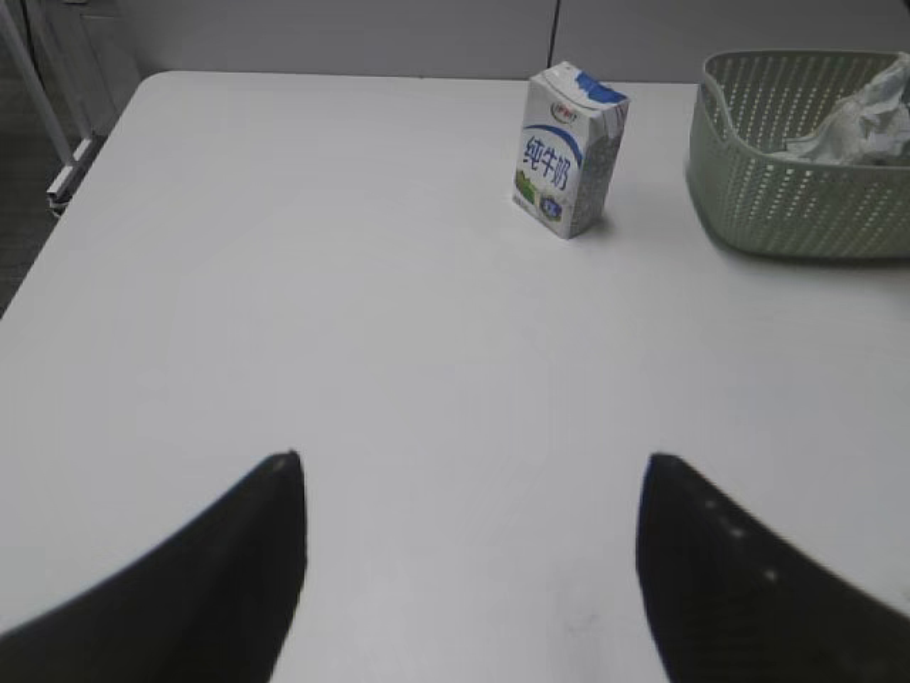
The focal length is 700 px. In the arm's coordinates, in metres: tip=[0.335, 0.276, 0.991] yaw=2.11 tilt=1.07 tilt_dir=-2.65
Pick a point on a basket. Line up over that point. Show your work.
Basket: at (765, 205)
Going straight down, the gripper lands: below the picture
Gap right in the picture ≈ 0.218 m
Gap up in the picture ≈ 0.315 m
Picture right, in the arm's axes = (cos(yaw), sin(yaw)) = (cos(2.11), sin(2.11)) = (-0.513, 0.858)
Picture up, in the arm's axes = (-sin(yaw), cos(yaw)) = (-0.858, -0.513)
Move = gap right · picture right + gap up · picture up = 0.218 · (-0.513, 0.858) + 0.315 · (-0.858, -0.513) = (-0.382, 0.025) m
Target = tip + move = (0.335, 0.276) + (-0.382, 0.025) = (-0.047, 0.301) m
Length of the move = √((-0.382)² + 0.025²) = 0.383 m
Lined up before moving (within 0.02 m)? 0.383 ≥ 0.02, so no
